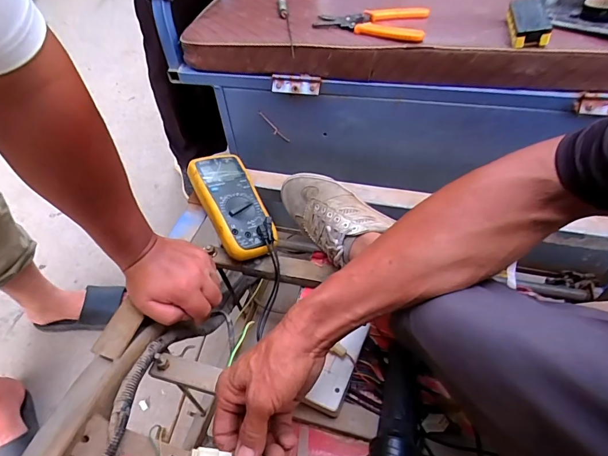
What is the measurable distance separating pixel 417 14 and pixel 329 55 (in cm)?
14.3

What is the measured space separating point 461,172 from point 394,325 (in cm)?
33.7

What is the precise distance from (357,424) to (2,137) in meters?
0.43

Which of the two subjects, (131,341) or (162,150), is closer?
(131,341)

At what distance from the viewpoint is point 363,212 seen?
50.5 cm

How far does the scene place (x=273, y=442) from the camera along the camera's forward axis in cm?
35.8

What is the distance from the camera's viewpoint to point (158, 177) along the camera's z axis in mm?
1263

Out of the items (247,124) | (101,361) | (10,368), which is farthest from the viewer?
(10,368)

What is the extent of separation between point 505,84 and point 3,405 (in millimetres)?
1037

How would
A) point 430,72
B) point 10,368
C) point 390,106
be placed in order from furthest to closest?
point 10,368
point 390,106
point 430,72

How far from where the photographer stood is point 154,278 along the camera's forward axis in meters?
0.45

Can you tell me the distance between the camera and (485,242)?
0.32 meters

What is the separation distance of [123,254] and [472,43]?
498 millimetres

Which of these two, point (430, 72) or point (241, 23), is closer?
point (430, 72)

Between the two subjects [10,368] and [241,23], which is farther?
[10,368]

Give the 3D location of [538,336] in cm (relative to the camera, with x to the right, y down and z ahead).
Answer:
(14.2, 6.6, 23.4)

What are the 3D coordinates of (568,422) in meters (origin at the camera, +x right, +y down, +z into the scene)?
(0.129, 0.096, 0.189)

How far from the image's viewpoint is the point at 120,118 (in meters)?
1.46

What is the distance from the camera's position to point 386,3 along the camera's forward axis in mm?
671

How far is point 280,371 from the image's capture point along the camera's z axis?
32.8 cm

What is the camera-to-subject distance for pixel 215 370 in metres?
0.46

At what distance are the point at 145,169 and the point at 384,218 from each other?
1038 millimetres

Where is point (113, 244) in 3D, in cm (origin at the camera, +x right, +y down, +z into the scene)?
(-22.1, 2.0, 43.2)
